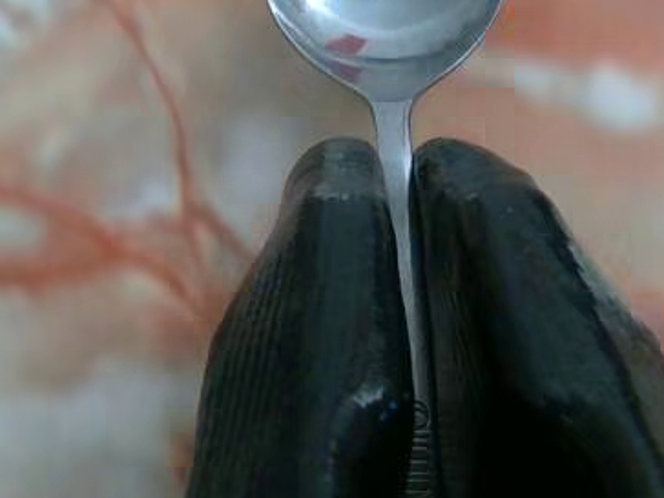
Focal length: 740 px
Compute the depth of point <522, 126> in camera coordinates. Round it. 5 inches.
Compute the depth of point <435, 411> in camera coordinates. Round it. 3 inches.
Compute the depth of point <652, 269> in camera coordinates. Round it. 4 inches.
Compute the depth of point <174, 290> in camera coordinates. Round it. 4 inches.
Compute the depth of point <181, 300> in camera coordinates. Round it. 4 inches.
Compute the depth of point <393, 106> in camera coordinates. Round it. 5 inches.
